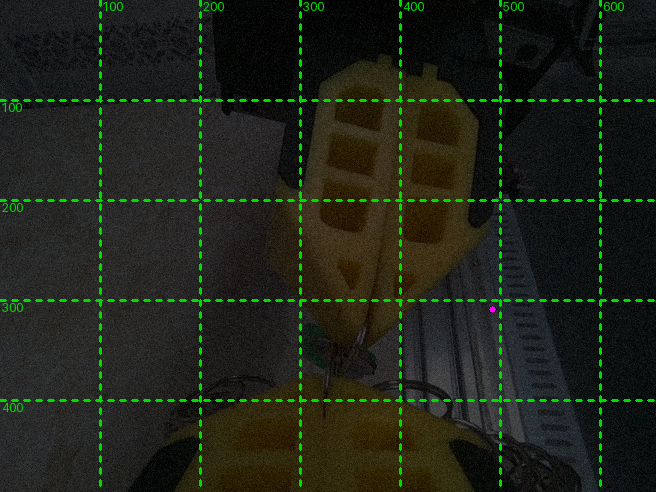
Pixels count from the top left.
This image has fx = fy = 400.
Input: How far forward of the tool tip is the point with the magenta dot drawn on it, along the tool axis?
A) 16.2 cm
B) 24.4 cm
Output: B) 24.4 cm
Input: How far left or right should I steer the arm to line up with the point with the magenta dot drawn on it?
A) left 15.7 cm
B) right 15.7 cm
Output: B) right 15.7 cm
